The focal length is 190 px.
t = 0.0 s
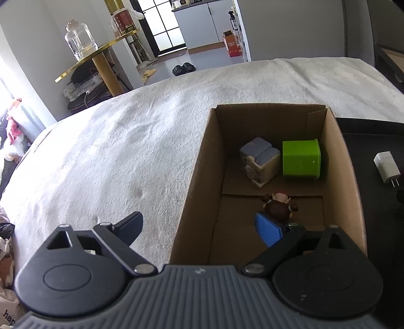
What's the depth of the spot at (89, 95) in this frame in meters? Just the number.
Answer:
1.139
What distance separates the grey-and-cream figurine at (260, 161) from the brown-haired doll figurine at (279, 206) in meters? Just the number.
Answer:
0.055
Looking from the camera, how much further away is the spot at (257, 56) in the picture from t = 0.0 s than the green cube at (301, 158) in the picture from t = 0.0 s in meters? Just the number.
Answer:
1.040
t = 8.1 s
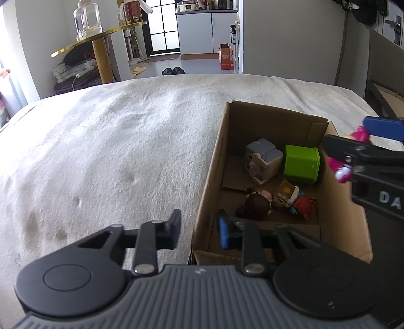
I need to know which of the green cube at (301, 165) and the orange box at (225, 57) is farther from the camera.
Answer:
orange box
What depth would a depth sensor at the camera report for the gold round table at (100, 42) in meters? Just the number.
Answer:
0.705
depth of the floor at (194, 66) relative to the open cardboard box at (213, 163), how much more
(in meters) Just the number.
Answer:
1.868
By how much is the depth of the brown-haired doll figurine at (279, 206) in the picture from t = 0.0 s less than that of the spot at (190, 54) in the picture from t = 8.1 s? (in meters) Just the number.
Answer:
2.097
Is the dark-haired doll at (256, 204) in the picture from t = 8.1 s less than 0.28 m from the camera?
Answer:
Yes
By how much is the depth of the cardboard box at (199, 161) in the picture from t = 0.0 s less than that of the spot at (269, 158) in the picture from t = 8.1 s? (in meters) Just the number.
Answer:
0.044
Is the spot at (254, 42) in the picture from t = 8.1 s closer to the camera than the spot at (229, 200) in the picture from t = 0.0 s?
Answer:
No
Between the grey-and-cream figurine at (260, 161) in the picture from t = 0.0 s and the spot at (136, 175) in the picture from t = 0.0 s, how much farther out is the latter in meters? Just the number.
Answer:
0.120
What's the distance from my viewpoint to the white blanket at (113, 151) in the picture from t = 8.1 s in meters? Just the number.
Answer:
0.326
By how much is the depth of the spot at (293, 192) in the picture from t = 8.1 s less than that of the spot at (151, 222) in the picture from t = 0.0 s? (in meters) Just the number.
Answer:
0.048
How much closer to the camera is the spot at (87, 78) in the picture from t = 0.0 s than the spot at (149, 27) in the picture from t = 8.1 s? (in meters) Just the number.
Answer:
1.102
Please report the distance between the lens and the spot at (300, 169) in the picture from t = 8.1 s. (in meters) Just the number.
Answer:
0.212
